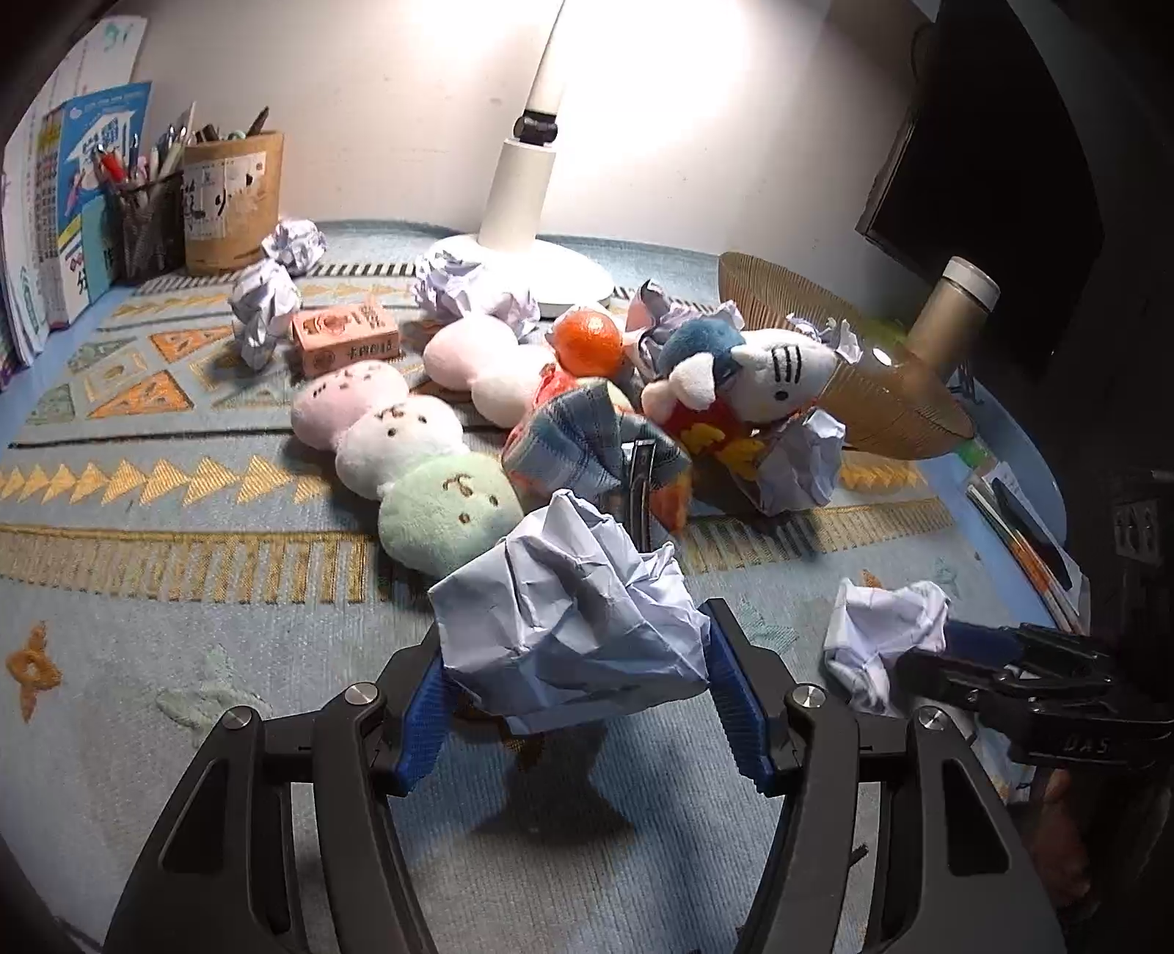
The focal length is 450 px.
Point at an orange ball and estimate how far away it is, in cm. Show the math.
Position in the image: (588, 343)
Edges: (550, 342), (622, 342)
Size in the image = 622 - 550 = 72 px
Physical size ~ 3.5 cm
Distance from the camera = focal length * physical size / size in the image = 450 * 3.5 / 72 = 21.9 cm
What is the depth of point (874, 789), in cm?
12.5
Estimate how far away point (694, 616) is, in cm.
10.1
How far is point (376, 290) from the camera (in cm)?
28.0
